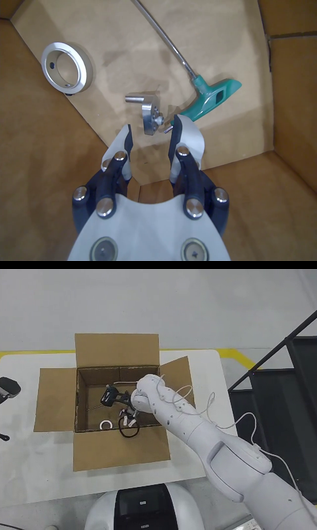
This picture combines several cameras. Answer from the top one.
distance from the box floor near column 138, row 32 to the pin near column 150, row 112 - 76 mm
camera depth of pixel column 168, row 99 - 136 mm
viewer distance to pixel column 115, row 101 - 142 mm
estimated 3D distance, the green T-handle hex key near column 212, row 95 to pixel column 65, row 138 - 160 mm
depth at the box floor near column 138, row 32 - 106 mm
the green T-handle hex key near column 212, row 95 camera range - 115 mm
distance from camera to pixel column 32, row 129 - 98 mm
